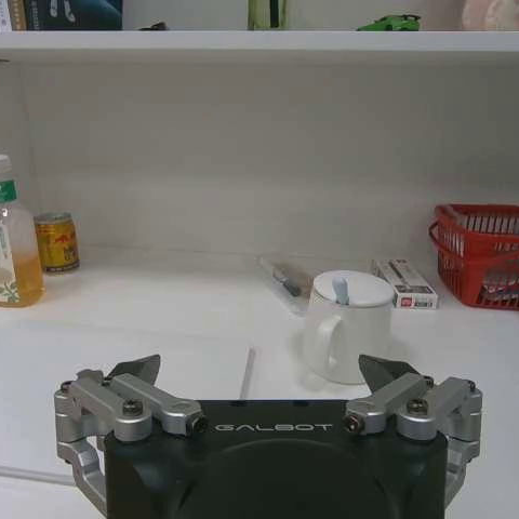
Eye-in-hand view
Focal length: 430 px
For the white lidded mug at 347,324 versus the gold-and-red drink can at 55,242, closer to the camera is the white lidded mug.
